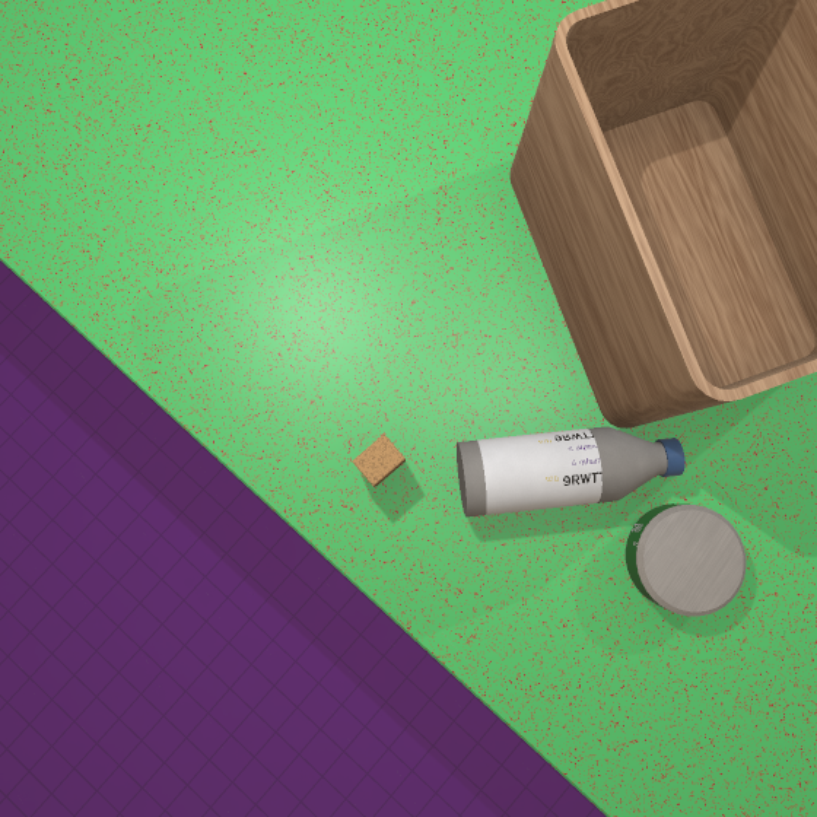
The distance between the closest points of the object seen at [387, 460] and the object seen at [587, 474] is 4.2 cm.
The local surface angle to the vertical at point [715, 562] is 90°.
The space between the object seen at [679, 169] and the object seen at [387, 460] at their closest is 16.8 cm.
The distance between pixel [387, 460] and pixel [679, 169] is 36.0 cm.
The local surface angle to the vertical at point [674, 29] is 0°.
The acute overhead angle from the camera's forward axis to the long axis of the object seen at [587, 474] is 82°.
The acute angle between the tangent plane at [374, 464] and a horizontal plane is 0°.
